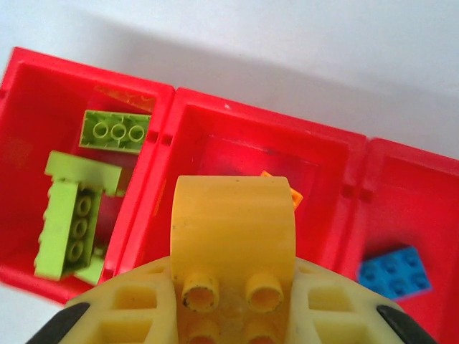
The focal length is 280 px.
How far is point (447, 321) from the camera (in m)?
0.212
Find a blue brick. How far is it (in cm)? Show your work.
Pixel: (394, 271)
Edges: (385, 255), (399, 297)
Apparent size = √((399 - 385)² + (297 - 255)²) = 44 px
Actual size ≈ 3.1 cm
Distance = focal length × actual size / apparent size = 280 × 3.1 / 44 = 19.7 cm
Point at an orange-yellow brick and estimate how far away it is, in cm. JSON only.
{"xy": [233, 229], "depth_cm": 7.1}
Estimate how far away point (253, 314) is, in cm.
6.0
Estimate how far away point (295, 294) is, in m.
0.069
